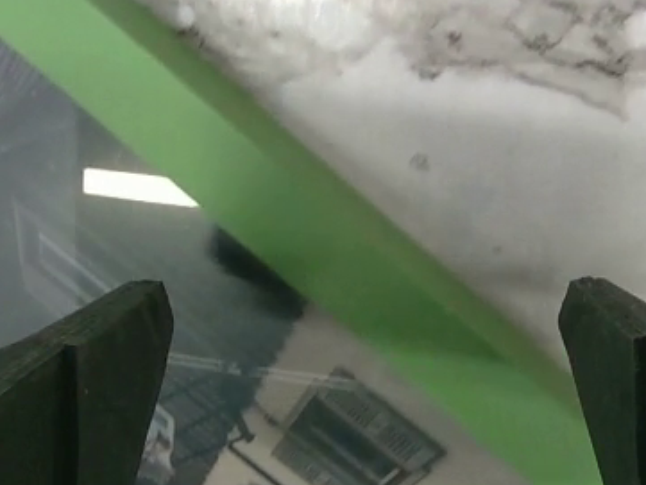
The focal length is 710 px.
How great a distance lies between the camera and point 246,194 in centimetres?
15.9

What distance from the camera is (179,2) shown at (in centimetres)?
16.3

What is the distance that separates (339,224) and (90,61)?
6.4cm

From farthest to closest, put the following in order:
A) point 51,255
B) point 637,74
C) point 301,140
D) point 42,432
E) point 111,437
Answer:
point 51,255 > point 301,140 > point 637,74 > point 111,437 > point 42,432

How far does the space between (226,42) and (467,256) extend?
0.076 m

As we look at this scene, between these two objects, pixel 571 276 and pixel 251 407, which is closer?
pixel 571 276

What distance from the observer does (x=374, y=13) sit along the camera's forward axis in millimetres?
154

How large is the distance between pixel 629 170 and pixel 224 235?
0.098 metres

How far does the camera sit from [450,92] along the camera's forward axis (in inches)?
6.15

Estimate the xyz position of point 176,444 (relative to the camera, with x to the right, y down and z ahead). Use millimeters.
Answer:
(-40, 56, 204)

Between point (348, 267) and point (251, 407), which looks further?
point (251, 407)

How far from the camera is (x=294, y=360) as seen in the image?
186mm

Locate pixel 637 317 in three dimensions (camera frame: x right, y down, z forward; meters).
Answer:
(0.052, 0.012, 0.111)

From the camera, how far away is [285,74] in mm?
163

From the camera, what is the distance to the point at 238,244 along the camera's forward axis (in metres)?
0.178

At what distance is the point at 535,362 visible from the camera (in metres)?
0.166

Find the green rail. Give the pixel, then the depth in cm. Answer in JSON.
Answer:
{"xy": [229, 174], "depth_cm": 15.8}

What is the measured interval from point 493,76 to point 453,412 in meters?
0.079
